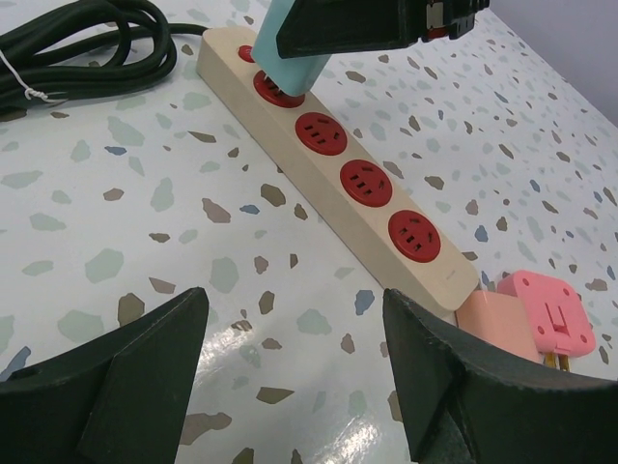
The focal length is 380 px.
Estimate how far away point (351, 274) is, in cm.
23.7
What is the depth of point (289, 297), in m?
0.213
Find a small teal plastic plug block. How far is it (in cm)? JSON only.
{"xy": [294, 76], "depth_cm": 22.1}
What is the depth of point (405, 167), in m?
0.313
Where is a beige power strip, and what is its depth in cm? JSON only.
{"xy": [377, 219], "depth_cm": 23.0}
